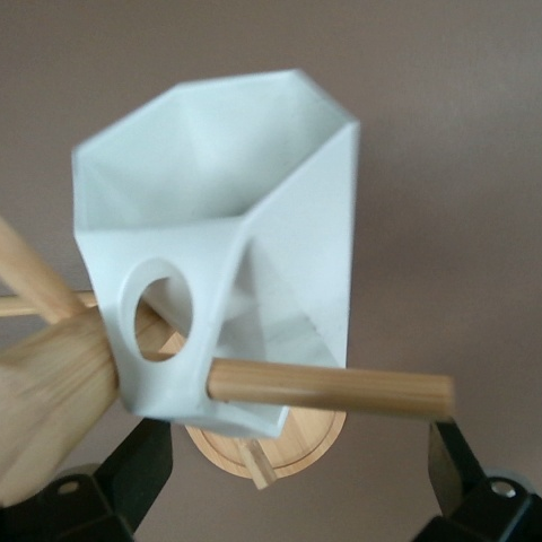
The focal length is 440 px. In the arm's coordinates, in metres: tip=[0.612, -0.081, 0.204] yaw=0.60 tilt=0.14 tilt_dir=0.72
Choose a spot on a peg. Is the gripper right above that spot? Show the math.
Peg: pixel (335, 390)
Where the gripper would land: (282, 332)
Offset right in the picture ≈ 0.004 m
Offset up in the picture ≈ 0.042 m (as if seen from straight overhead; perspective puts the point's pixel below the landing spot)
Picture right, in the arm's axes = (cos(yaw), sin(yaw)) = (cos(0.60), sin(0.60)) = (0.825, 0.565)
Picture up, in the arm's axes = (-sin(yaw), cos(yaw)) = (-0.565, 0.825)
Move = offset right × picture right + offset up × picture up = 0.004 × (0.825, 0.565) + 0.042 × (-0.565, 0.825) = (-0.020, 0.037) m
Target = tip + move = (0.612, -0.081) + (-0.020, 0.037) = (0.592, -0.044) m
Length of the move = √((-0.020)² + 0.037²) = 0.042 m
Lined up (within 0.02 m)? 0.042 ≥ 0.02, so no
